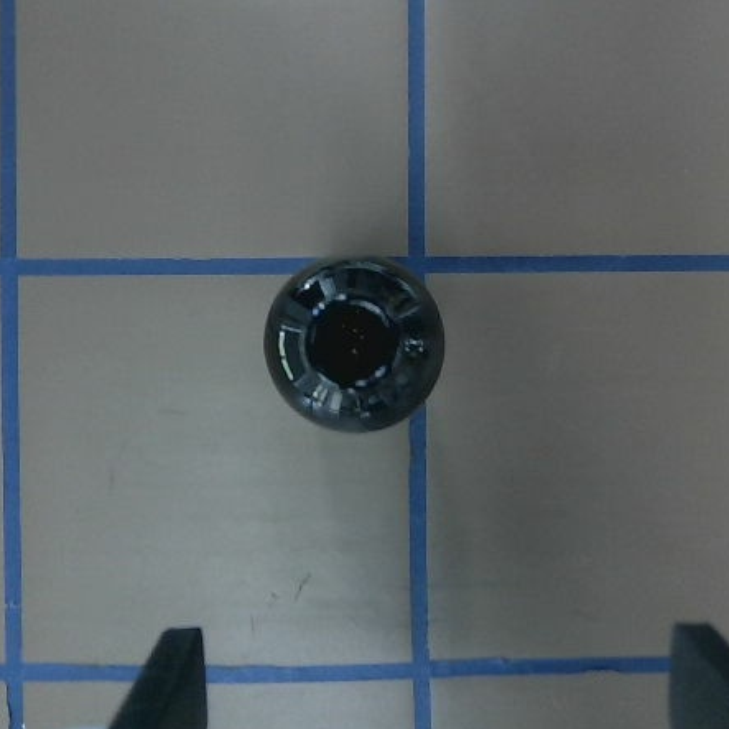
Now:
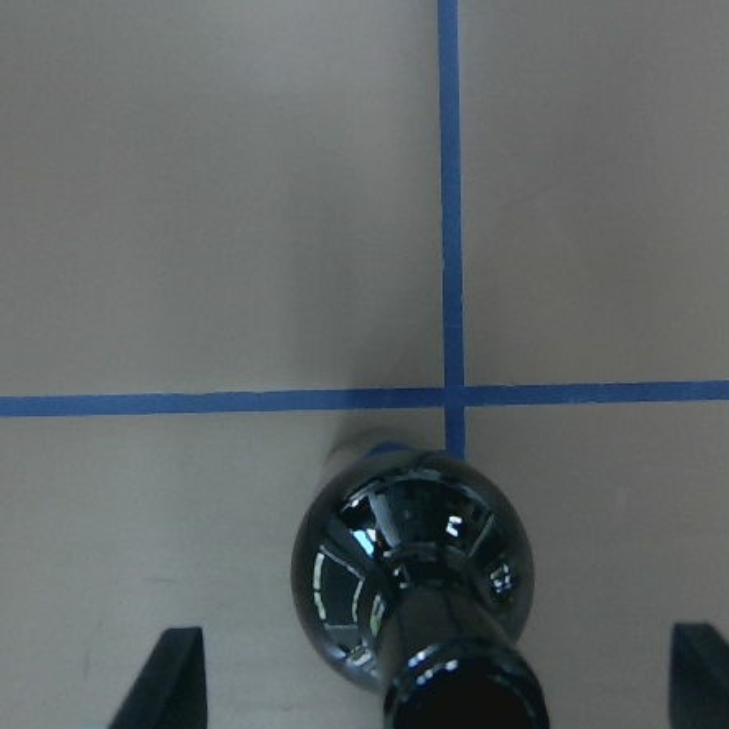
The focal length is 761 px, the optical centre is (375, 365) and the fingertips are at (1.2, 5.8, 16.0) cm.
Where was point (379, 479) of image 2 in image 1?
[329, 268]
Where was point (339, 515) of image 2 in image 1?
[296, 298]
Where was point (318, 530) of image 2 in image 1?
[279, 314]
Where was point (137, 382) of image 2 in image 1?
[153, 248]
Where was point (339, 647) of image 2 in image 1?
[306, 396]
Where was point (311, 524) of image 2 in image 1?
[274, 312]
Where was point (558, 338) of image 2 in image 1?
[506, 217]
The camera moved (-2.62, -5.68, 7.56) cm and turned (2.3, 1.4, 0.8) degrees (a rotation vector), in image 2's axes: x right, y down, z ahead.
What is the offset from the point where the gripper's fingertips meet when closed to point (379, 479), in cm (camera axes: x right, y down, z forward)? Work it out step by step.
In image 1: (329, 268)
Lens distortion: small
Without the rotation = (329, 268) rotated by (-2.3, -1.4, -0.8) degrees = (309, 300)
Shift in y = 300 - 479 = -179 px
Pixels from centre = 300 - 365 = -65 px
Depth = (focal length * move down - pixels from centre * move ahead) / shift = (761 * (-5.68) - (-65) * 7.56) / (-179) = (-4322.48 - (-491.4)) / (-179) = -3831.08 / (-179) = 21.4 cm
Right of the camera = (x - centre x) * depth / focal length = (379 - 375) * 21.4 / 761 = 0.1 cm
Down from the camera = (y - centre y) * depth / focal length = (479 - 365) * 21.4 / 761 = 3.2 cm
Offset = (right, down, depth) - fingertips = (0.1, 3.2, 21.4) - (1.2, 5.8, 16.0) = (-1.1, -2.6, 5.4) cm
Is that point where the fingertips would close? no
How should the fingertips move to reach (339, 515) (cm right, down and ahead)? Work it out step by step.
In image 1: (296, 298)
Lens distortion: small
Without the rotation = (296, 298) rotated by (-2.3, -1.4, -0.8) degrees = (277, 330)
Shift in y = 330 - 515 = -185 px
Pixels from centre = 330 - 365 = -35 px
Depth = (focal length * move down - pixels from centre * move ahead) / shift = (761 * (-5.68) - (-35) * 7.56) / (-185) = (-4322.48 - (-264.6)) / (-185) = -4057.88 / (-185) = 21.9 cm
Right of the camera = (x - centre x) * depth / focal length = (339 - 375) * 21.9 / 761 = -1.0 cm
Down from the camera = (y - centre y) * depth / focal length = (515 - 365) * 21.9 / 761 = 4.3 cm
Offset = (right, down, depth) - fingertips = (-1.0, 4.3, 21.9) - (1.2, 5.8, 16.0) = (-2.2, -1.5, 5.9) cm
Is that point where the fingertips would close? no
